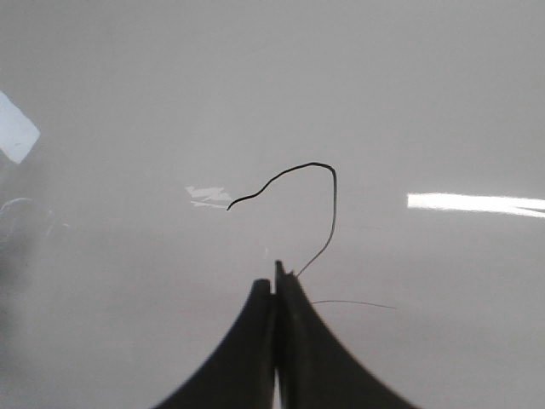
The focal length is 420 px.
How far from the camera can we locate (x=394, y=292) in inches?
14.34

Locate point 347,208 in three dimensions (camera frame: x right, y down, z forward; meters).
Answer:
(0.072, 0.013, 0.388)

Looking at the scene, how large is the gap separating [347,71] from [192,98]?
17.1 centimetres

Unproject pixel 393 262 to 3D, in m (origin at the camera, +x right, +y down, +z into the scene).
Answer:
(0.108, 0.059, 0.367)

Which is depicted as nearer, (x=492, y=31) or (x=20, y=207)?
(x=492, y=31)

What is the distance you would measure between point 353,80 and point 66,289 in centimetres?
40.3

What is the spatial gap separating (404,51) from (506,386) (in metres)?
0.291

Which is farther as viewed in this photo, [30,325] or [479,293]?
[30,325]

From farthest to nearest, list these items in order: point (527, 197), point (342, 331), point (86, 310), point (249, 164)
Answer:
point (86, 310)
point (249, 164)
point (342, 331)
point (527, 197)

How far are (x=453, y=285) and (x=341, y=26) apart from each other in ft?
0.852

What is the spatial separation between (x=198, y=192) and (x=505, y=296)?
0.296 m

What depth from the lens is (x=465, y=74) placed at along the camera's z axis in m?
0.364

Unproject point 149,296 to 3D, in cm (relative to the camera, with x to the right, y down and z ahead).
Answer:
(-13.1, 11.1, 45.9)

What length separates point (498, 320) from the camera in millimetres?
332

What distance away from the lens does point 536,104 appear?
0.340 meters

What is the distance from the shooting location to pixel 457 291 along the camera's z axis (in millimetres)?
346

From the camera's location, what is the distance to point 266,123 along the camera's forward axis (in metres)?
0.427

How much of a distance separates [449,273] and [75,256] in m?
0.410

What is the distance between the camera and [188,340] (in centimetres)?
43.6

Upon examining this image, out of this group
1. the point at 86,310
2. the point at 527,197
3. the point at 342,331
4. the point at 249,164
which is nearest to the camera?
the point at 527,197

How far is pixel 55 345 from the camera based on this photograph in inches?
19.68

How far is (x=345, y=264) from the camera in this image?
0.383 meters
